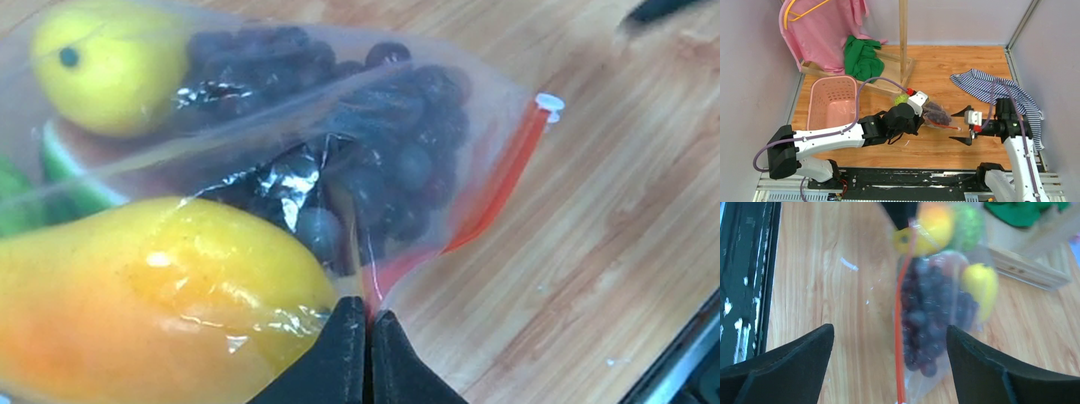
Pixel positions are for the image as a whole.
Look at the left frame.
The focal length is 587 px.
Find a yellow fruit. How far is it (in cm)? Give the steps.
Location: (108, 62)
Edge pixels: (33, 36), (176, 90)
Span in pixels = √((176 - 33)² + (90 - 36)²) = 153 px
Physical span ≈ 6.1 cm
Depth = focal length × physical span / span in pixels = 587 × 6.1 / 153 = 23.4 cm
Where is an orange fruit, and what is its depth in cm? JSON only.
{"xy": [137, 301], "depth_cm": 15.0}
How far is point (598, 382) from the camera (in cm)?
33.8
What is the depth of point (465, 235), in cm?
33.1
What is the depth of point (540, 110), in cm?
36.1
